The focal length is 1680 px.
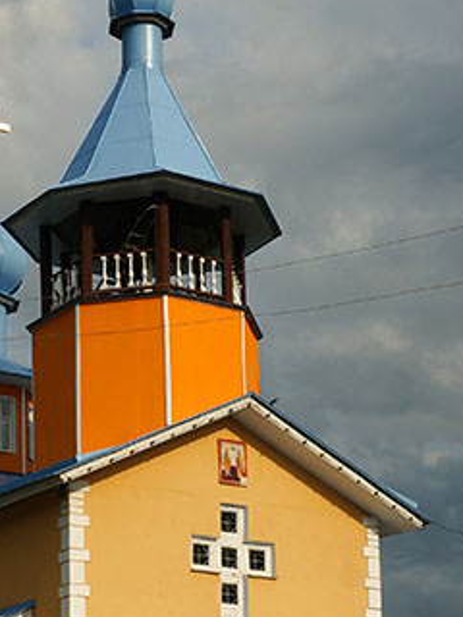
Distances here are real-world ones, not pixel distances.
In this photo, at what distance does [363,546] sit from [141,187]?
5.58 meters

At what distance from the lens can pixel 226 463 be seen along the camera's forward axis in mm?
21023

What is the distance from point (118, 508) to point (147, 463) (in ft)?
2.38

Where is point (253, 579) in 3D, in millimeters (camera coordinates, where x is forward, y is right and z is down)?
(20973, 278, 3391)

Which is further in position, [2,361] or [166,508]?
[2,361]

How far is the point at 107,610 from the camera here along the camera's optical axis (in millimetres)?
19590

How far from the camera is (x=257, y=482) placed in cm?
2131

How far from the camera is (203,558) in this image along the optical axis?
20.7 metres

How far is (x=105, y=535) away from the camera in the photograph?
1980 centimetres

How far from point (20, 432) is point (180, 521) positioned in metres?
8.70

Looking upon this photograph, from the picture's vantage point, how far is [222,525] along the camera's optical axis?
68.6ft

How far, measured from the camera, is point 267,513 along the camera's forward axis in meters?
21.3

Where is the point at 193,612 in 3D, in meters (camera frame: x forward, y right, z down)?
(20.44, -0.46, 3.71)

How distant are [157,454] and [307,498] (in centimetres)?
237

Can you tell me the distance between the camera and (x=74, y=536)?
1950 centimetres

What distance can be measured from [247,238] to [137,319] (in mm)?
2747

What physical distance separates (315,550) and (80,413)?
3.54 meters

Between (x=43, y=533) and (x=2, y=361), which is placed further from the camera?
(x=2, y=361)

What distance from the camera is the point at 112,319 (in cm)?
2211

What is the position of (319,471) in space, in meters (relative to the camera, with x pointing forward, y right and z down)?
(21.70, 1.13, 2.10)

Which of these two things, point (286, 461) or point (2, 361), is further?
point (2, 361)
